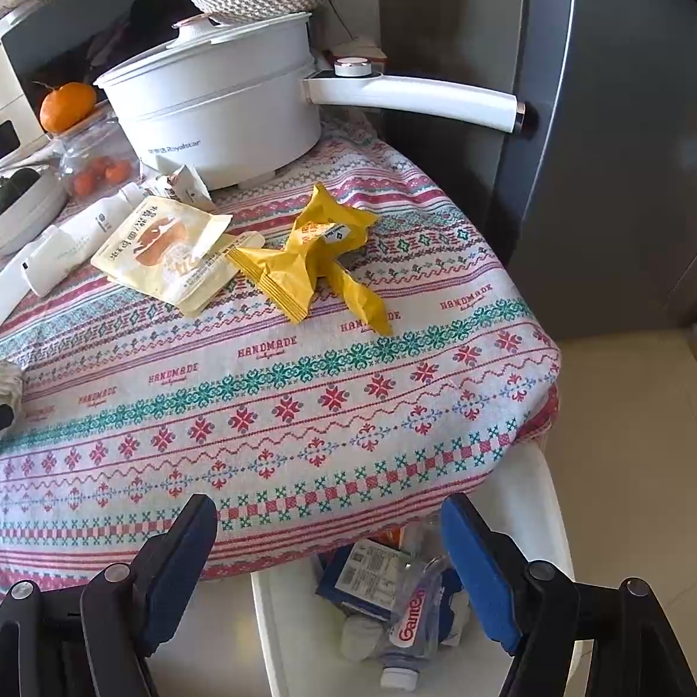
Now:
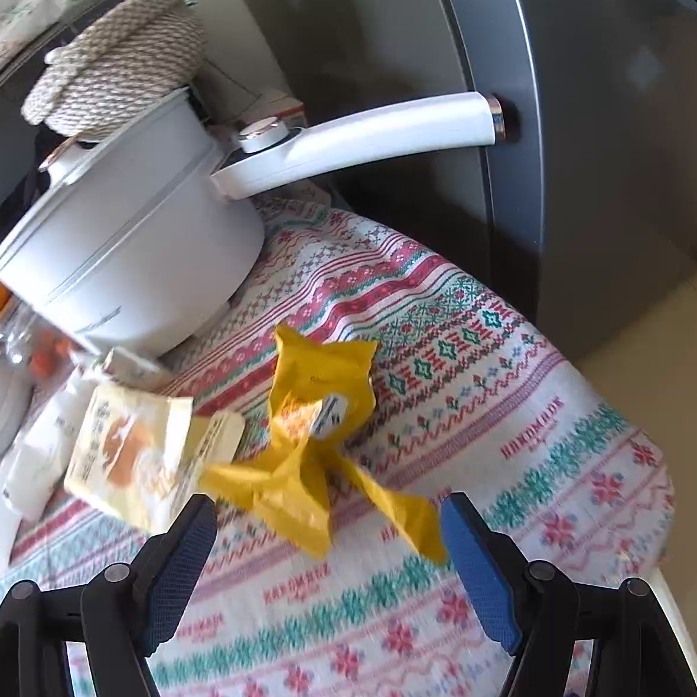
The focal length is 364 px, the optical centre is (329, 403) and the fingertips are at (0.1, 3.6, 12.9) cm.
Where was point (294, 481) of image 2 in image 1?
[300, 259]
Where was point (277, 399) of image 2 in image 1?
[301, 223]
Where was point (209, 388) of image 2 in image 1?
[241, 220]
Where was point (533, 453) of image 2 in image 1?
[462, 311]
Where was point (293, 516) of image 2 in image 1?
[286, 291]
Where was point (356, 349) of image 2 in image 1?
[363, 215]
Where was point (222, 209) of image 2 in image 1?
[301, 107]
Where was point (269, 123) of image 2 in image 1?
[361, 61]
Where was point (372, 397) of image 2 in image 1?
[364, 244]
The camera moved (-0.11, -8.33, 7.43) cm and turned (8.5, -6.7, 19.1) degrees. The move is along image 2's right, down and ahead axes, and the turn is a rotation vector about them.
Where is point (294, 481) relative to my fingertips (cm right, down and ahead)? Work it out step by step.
Match in image 1: (300, 259)
Lens distortion: small
Corrected for the turn = (300, 259) rotated by (-8.5, 6.7, -19.1) degrees = (308, 328)
Shift in y = 328 - 481 = -153 px
Pixels from centre = 328 - 403 = -75 px
Depth = (focal length * move down - pixels from centre * move ahead) / shift = (364 * (-8.33) - (-75) * 7.43) / (-153) = (-3032.12 - (-557.25)) / (-153) = -2474.87 / (-153) = 16.2 cm
Right of the camera = (x - centre x) * depth / focal length = (294 - 329) * 16.2 / 364 = -1.6 cm
Down from the camera = (y - centre y) * depth / focal length = (481 - 403) * 16.2 / 364 = 3.5 cm
Offset = (right, down, depth) - fingertips = (-1.6, 3.5, 16.2) - (0.1, 3.6, 12.9) = (-1.7, -0.1, 3.3) cm
Between the fingers? no
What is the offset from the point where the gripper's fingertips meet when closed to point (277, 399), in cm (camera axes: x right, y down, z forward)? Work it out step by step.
Match in image 1: (301, 223)
Lens distortion: too large to triangulate
Depth by eye: about 18.3 cm
Right of the camera = (x - centre x) * depth / focal length = (277 - 329) * 18.3 / 364 = -2.6 cm
Down from the camera = (y - centre y) * depth / focal length = (399 - 403) * 18.3 / 364 = -0.2 cm
Offset = (right, down, depth) - fingertips = (-2.6, -0.2, 18.3) - (0.1, 3.6, 12.9) = (-2.7, -3.8, 5.4) cm
Between the fingers? no
